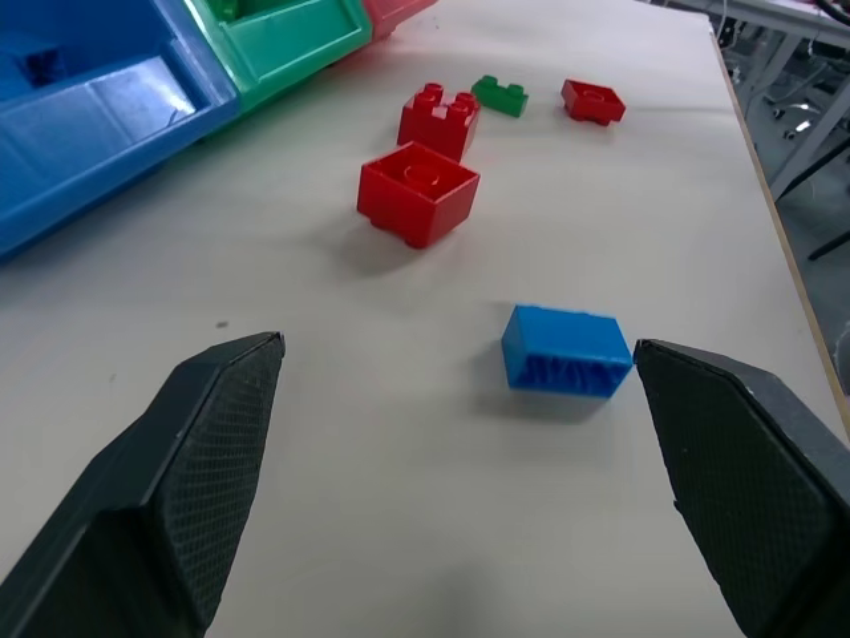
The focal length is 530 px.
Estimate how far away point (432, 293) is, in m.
0.180
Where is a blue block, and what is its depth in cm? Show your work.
Pixel: (567, 351)
Opposite edges: (562, 394), (571, 311)
Size in pixels = √((571 - 562)² + (394 - 311)²) = 83 px
Physical size ≈ 2.5 cm
Distance = focal length × physical size / size in pixels = 530 × 2.5 / 83 = 16.0 cm
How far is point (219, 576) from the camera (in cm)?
7.1
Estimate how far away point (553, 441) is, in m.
0.143
